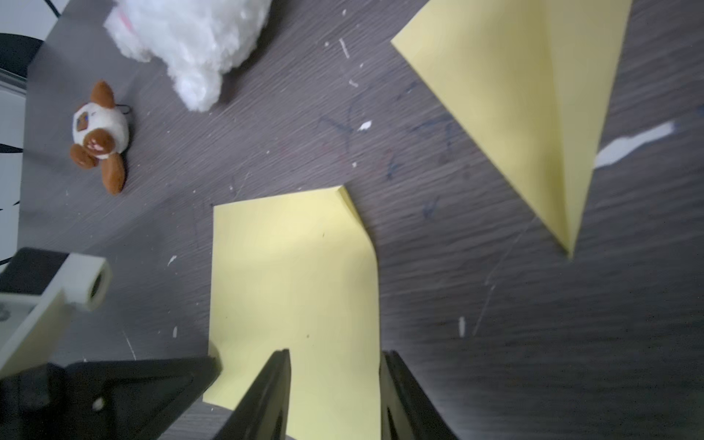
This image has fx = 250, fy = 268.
i need the depth for pixel (381, 201)
Report lengths in centimeters.
Roughly 14.0 cm.
Tell me the distance from the camera to pixel (72, 238). Report lengths in centimeters.
Looks like 36.2 cm.
Any idea how far pixel (374, 184) is from pixel (72, 238) in centimeters?
Best guess: 47.1 cm.
distance from camera to pixel (631, 253) in centimeters?
It's about 9.2 cm away.
What's the z-distance of pixel (322, 297) from the camera in centimeters?
It's roughly 15.2 cm from the lens.
